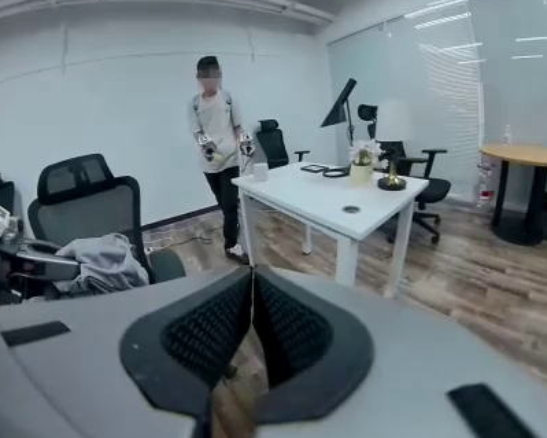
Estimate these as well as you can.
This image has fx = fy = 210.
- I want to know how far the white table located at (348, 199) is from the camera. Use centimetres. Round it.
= 80
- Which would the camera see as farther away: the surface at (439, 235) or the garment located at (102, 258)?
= surface at (439, 235)
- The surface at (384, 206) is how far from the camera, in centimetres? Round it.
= 71
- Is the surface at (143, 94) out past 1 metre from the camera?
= Yes
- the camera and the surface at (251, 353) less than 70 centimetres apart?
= No
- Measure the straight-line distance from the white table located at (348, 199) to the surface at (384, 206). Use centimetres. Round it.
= 14
